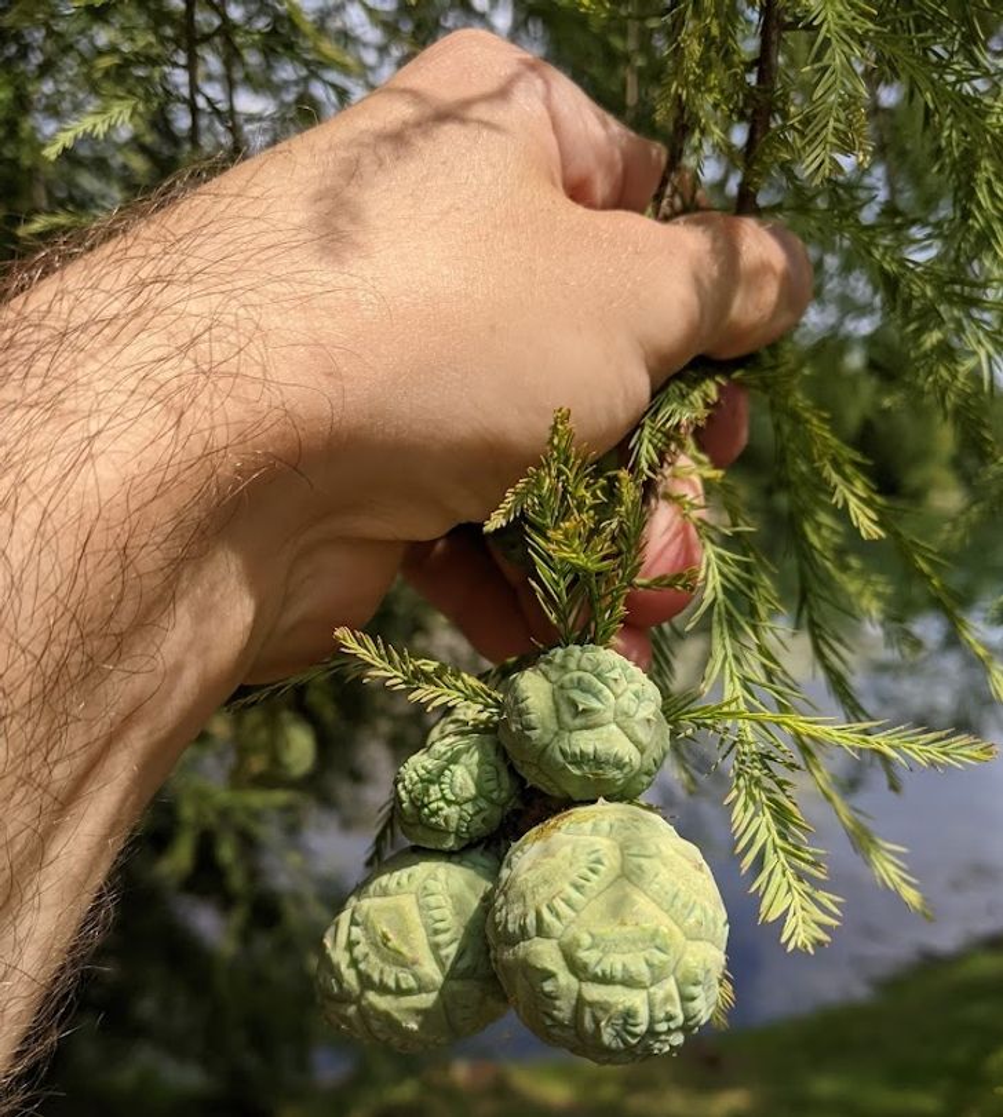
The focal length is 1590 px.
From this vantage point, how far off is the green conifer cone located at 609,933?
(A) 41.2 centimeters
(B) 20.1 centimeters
(B)
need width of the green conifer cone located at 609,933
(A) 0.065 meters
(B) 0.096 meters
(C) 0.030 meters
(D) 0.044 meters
(C)
